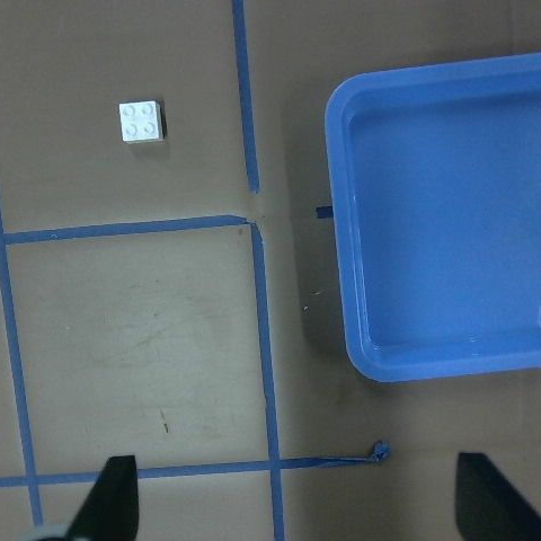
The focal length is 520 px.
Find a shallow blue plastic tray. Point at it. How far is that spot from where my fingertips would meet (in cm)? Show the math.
Where the fingertips would meet: pixel (299, 459), depth ≈ 16.0 cm
Shallow blue plastic tray: pixel (472, 168), depth ≈ 46.9 cm
Ahead = object depth - fingertip depth = 46.9 - 16.0 = 30.9 cm
Right of the fingertips ≈ 17.9 cm
Down from the fingertips ≈ -15.0 cm
Distance = √(ahead² + right² + down²) = √(30.9² + 17.9² + (-15.0)²) = 38.7 cm
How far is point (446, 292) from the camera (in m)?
0.483
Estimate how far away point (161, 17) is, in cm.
46.3
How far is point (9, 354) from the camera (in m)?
0.503
